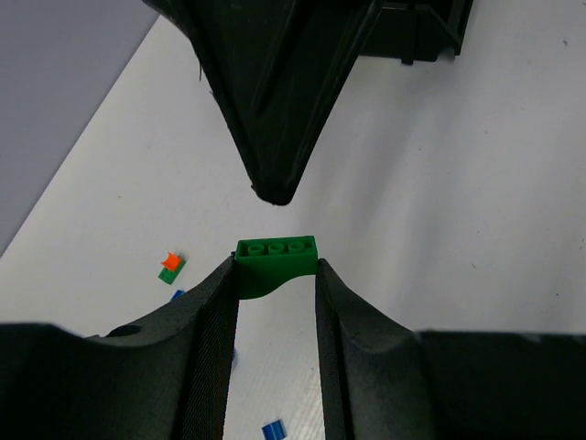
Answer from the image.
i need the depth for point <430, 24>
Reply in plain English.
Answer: Looks like 37.3cm.
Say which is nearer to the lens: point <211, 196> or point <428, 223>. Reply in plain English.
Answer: Pretty sure it's point <428, 223>.
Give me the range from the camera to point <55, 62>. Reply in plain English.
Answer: 50.5cm.
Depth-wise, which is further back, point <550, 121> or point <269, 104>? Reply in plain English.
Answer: Looks like point <550, 121>.
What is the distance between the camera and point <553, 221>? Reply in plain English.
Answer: Depth: 32.6cm.
